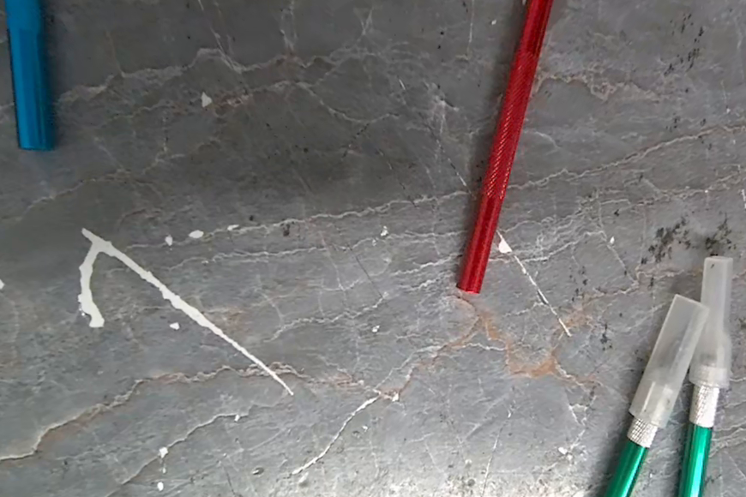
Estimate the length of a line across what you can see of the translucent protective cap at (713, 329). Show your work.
Physical span ≈ 3.9 cm
Opposite edges: (708, 385), (721, 257)
Span in the image = √((721 − 708)² + (385 − 257)²) = 129 px
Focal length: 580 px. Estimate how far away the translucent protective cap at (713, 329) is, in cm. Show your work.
Distance = focal length × physical span ÷ span in the image = 580 × 3.9 ÷ 129 = 17.5 cm
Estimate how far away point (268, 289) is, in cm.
16.6
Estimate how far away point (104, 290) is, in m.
0.158
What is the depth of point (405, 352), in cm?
17.8
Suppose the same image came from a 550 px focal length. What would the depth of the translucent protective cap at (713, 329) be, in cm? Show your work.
Distance = focal length × physical span ÷ span in the image = 550 × 3.9 ÷ 129 = 16.6 cm
